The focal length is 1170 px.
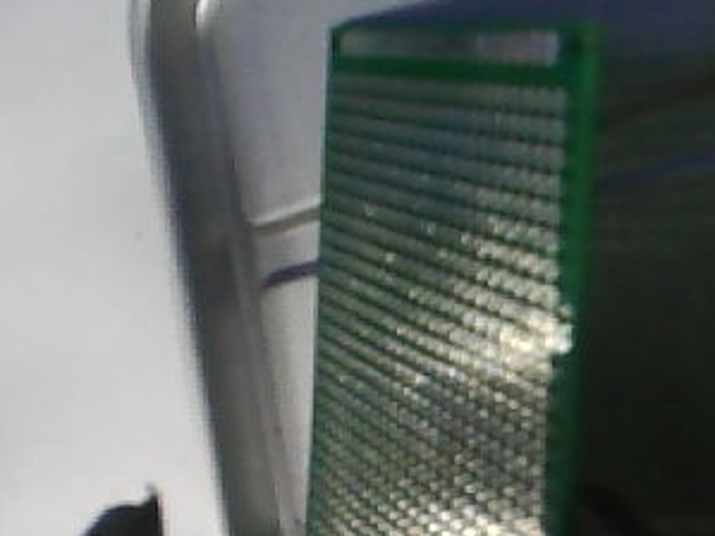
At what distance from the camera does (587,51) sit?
0.102 m

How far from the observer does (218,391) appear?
0.564 feet

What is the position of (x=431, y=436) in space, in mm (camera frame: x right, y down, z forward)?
(8, 19, 130)

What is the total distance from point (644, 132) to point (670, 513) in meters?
0.039

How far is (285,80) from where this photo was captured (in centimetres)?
16.4

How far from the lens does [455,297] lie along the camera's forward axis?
12.4cm

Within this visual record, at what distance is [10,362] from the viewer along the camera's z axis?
238 mm

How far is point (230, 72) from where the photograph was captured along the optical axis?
0.567 feet

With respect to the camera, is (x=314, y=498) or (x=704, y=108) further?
(x=314, y=498)

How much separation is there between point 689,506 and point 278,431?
67mm

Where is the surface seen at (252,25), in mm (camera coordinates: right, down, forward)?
(-15, -35, 168)

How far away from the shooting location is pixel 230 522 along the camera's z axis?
0.558 ft

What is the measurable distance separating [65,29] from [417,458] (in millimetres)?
118

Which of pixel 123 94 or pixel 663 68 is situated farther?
pixel 123 94

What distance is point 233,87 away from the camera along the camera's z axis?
0.567 ft

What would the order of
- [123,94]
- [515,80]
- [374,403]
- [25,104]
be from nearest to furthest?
[515,80] < [374,403] < [123,94] < [25,104]

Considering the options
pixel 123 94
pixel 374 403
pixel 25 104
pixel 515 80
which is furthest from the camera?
pixel 25 104

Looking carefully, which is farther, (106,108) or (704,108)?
(106,108)

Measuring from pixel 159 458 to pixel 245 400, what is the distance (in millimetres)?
35

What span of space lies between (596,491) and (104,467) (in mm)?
123

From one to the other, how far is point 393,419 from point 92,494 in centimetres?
9.9

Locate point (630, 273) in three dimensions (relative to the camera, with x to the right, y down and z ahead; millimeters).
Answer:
(28, 1, 124)

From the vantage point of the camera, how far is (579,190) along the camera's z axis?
105 millimetres
